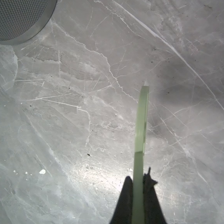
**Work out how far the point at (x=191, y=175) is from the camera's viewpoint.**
Close to 20.6 cm.

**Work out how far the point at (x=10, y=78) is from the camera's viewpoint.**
Close to 31.5 cm.

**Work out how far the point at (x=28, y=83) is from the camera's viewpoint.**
Close to 30.2 cm.

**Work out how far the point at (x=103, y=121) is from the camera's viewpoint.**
Close to 25.3 cm.

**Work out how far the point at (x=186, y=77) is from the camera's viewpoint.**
Close to 21.0 cm.

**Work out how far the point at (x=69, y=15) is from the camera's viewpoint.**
Close to 27.7 cm.

